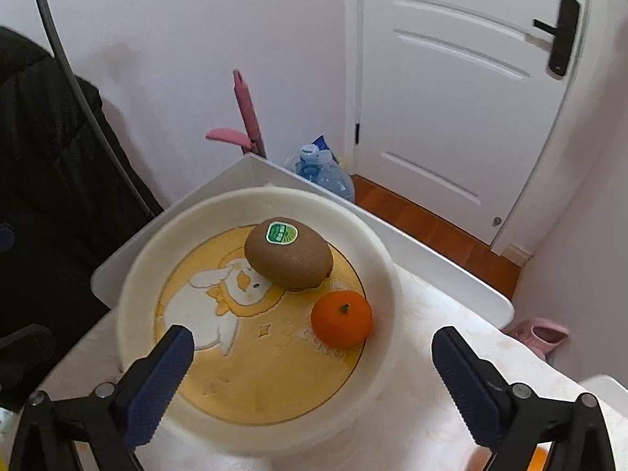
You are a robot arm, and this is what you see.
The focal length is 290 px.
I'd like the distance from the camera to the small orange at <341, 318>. It's about 0.166 m away.
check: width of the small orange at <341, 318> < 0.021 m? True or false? false
